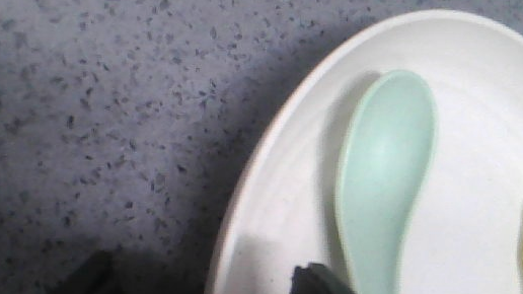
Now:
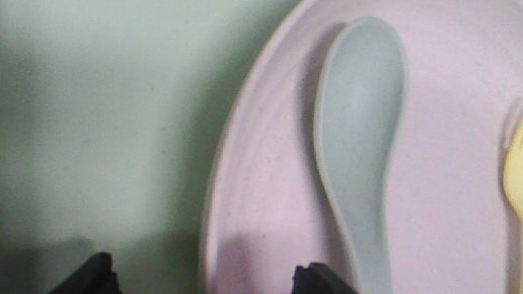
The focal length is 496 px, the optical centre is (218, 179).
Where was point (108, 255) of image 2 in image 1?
on the gripper
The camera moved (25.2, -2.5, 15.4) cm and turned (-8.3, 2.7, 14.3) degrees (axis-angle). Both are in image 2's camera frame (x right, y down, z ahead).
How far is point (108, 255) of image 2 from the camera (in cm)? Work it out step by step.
Same point in image 1: it moves with the camera, so can't triangulate
Depth ≈ 11.5 cm
